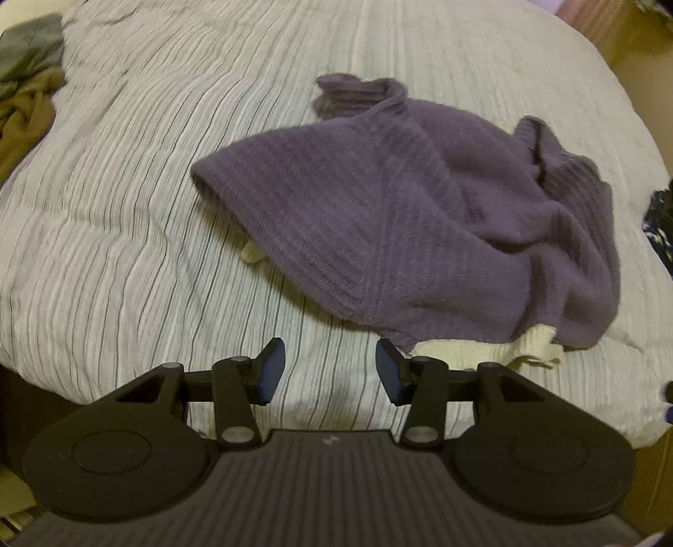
> For this image, determine the depth of the bed at pixel (126,235). Reply in plain English.
The distance from the camera to the bed at pixel (126,235) is 26.8 cm.
> Guess how far the spot at pixel (505,348) is from the lens. Reply in plain English.
In camera coordinates, the spot at pixel (505,348) has a depth of 25.8 cm.
> What depth would a depth sensor at the camera report for the spot at pixel (282,15)? Reply in plain English.
The distance between the lens and the spot at pixel (282,15) is 43.2 cm.
